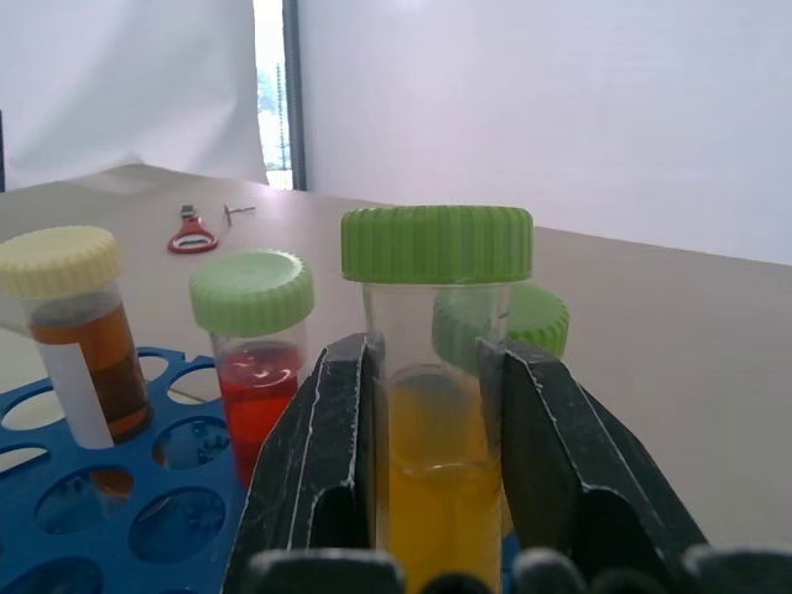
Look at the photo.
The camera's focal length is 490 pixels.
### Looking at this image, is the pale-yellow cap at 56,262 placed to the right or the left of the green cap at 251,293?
Left

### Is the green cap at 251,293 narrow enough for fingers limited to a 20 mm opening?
No

